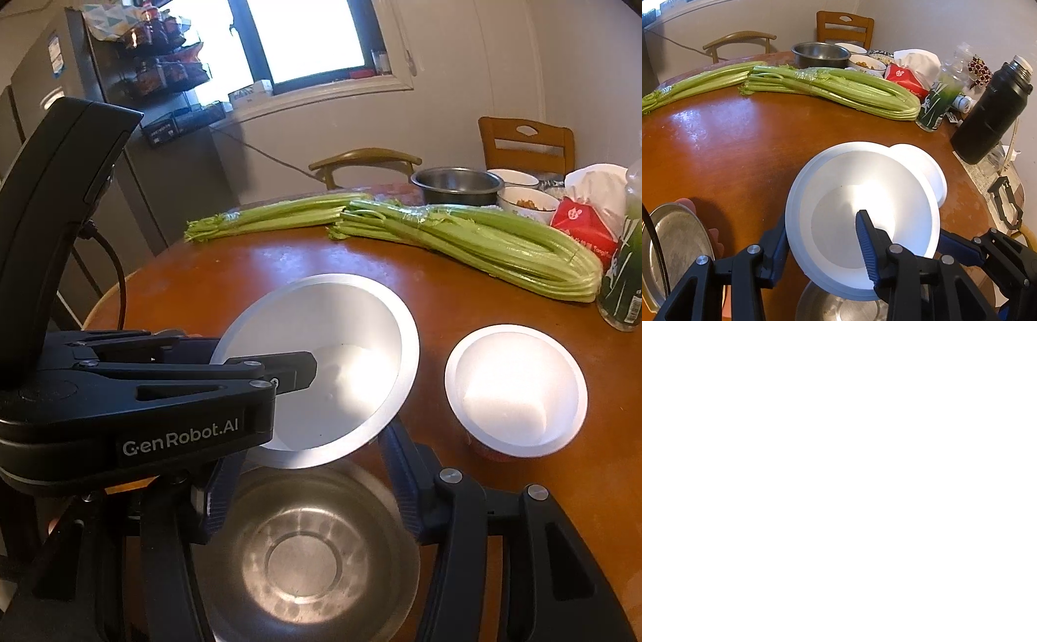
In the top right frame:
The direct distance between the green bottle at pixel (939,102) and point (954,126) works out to 18.4 cm.
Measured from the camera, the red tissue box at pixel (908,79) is 39.2 cm away.
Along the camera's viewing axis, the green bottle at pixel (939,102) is 33.1 cm out.
